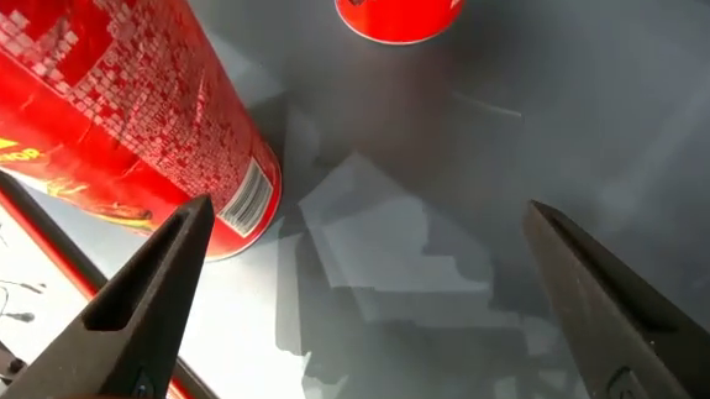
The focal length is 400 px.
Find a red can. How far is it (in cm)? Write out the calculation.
Location: (396, 22)
Edge pixels: (346, 22), (451, 22)
Span in pixels = 451 - 346 = 105 px
Physical span: about 5.8 cm
Distance = focal length * physical span / span in pixels = 400 * 5.8 / 105 = 22.1 cm
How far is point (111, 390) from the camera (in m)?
0.066
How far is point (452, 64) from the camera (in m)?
0.222
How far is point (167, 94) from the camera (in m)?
0.095
